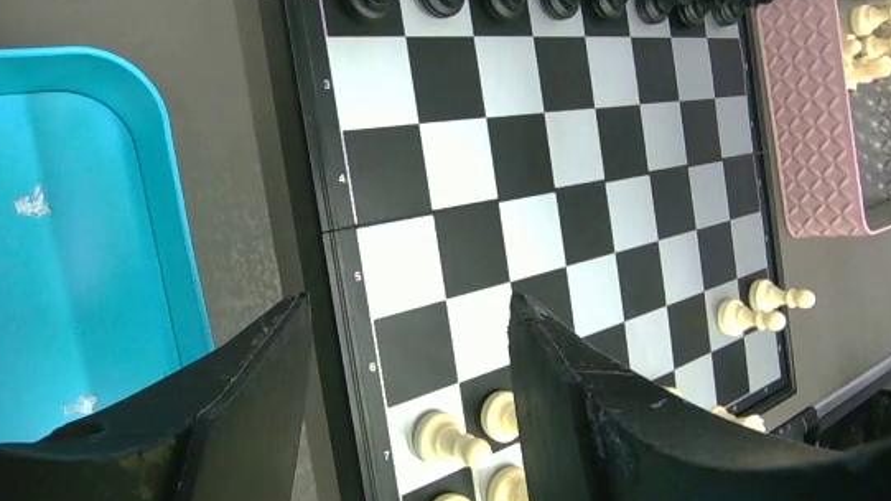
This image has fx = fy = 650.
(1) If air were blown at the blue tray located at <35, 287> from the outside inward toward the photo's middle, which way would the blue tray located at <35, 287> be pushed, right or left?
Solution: right
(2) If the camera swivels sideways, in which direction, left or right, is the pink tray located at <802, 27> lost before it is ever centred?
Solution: left
